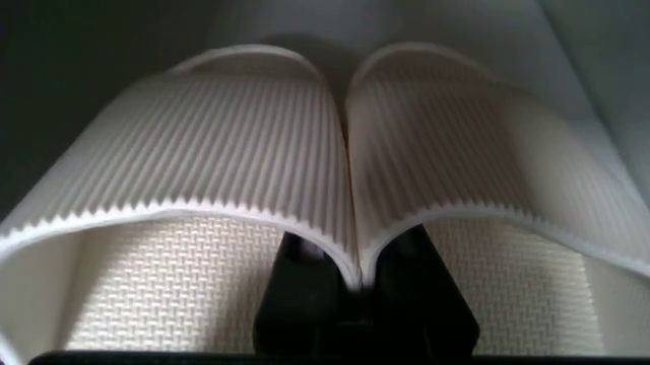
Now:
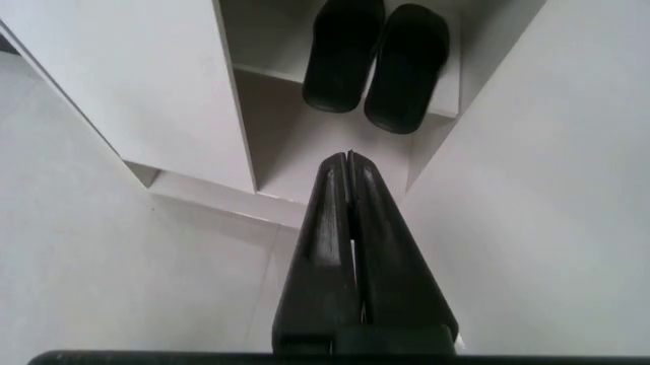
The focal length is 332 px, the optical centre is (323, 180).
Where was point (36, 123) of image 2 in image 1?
out of view
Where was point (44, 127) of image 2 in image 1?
out of view
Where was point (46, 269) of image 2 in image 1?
out of view
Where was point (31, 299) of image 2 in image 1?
out of view
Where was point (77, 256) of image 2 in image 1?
out of view
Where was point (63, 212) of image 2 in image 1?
out of view
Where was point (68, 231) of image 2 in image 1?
out of view
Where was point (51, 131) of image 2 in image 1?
out of view
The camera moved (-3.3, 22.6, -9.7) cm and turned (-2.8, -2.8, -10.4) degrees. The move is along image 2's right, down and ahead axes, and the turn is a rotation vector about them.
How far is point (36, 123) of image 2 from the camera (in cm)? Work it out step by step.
Match in image 1: out of view, so can't triangulate
Depth by eye ≈ 79.7 cm
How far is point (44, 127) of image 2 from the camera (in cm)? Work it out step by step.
Match in image 1: out of view, so can't triangulate
Depth by eye ≈ 79.5 cm
